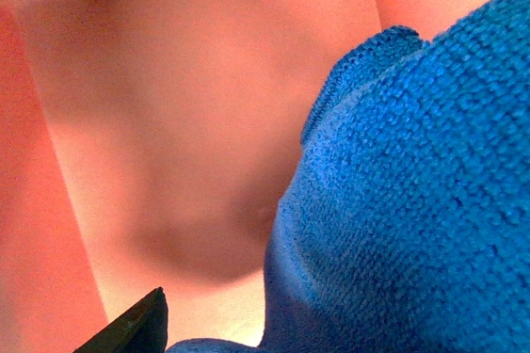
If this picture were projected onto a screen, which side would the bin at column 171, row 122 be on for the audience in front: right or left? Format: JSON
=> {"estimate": "left"}
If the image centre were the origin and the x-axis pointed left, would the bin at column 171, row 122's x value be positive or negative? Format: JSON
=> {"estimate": "positive"}
